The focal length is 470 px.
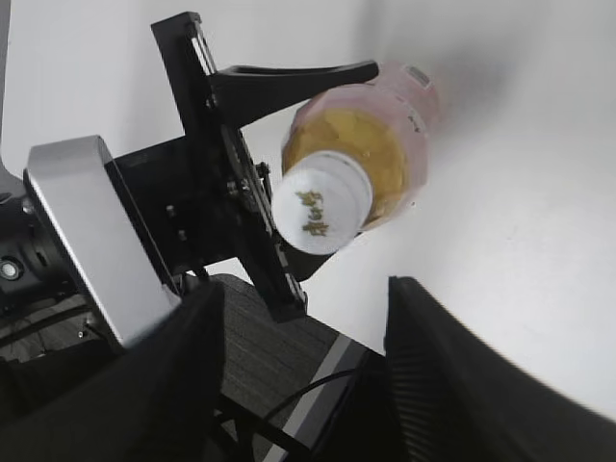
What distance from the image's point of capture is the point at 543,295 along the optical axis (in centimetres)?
32.3

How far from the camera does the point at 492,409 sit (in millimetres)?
66

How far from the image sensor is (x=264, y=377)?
1585 millimetres

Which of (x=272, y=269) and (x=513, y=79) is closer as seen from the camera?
(x=272, y=269)

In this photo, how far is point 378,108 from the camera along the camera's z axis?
20.6 cm

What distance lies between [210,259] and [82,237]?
0.296ft

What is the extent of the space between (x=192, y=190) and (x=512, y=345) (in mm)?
251

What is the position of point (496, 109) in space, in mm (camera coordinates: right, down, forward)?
(126, -71, 322)

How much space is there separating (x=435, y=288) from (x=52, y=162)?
0.927ft

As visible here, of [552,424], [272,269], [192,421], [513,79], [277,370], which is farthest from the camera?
[277,370]

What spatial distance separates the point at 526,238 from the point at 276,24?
26.3 centimetres

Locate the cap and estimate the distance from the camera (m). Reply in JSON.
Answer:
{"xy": [320, 213], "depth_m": 0.167}

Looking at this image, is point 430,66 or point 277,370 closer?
point 430,66

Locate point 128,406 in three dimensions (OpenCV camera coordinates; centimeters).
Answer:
(-2.6, 2.8, 6.8)

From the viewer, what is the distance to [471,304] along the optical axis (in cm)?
35.0

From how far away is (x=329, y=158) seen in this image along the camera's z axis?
17.3cm

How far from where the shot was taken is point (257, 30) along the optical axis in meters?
0.41

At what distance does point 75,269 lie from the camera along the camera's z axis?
0.559ft
